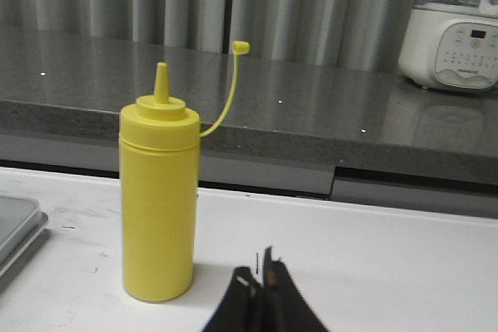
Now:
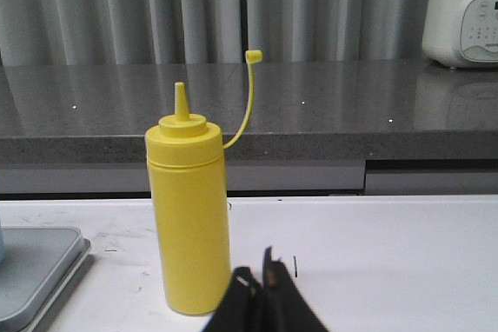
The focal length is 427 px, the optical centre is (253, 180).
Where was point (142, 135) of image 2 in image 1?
[114, 112]
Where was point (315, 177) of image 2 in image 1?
[284, 177]
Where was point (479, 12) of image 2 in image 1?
[455, 37]
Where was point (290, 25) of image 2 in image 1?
[274, 23]
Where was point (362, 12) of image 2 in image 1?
[345, 21]
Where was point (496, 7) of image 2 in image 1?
[472, 35]
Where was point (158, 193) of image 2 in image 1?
[128, 174]
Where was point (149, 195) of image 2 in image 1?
[114, 175]
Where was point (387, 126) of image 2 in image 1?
[359, 135]
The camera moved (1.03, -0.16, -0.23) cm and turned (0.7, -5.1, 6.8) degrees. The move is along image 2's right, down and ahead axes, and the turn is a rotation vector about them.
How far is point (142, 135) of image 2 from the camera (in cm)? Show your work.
Same point in image 1: (114, 112)
Lens distortion: small
Without the rotation = (114, 112) rotated by (-0.7, 5.1, -6.8) degrees = (149, 133)
Shift in x = 149 - 142 = 7 px, too small to triangulate
Depth by eye: about 56.5 cm
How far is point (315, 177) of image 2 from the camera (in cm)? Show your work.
Same point in image 1: (284, 177)
Lens distortion: small
Without the rotation = (284, 177) rotated by (-0.7, 5.1, -6.8) degrees = (322, 176)
Shift in x = 322 - 315 = 7 px, too small to triangulate
Depth by eye: about 59.4 cm
